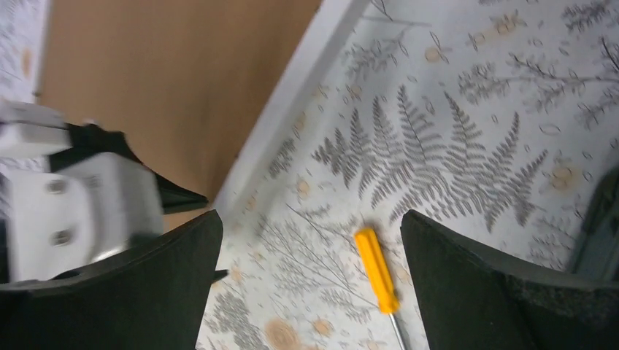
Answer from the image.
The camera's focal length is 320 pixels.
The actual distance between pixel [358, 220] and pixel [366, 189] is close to 2.7 centimetres.
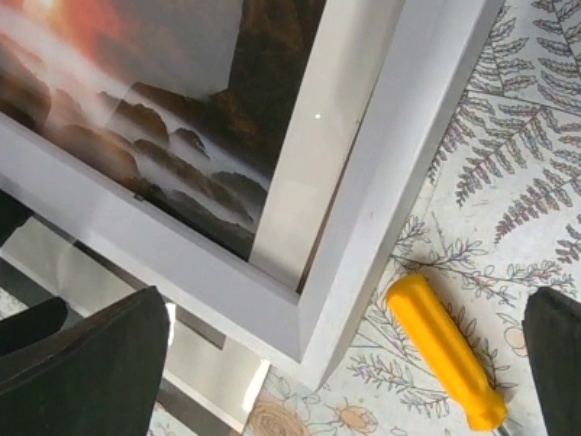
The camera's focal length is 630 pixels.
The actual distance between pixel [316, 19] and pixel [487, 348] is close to 13.6 centimetres.
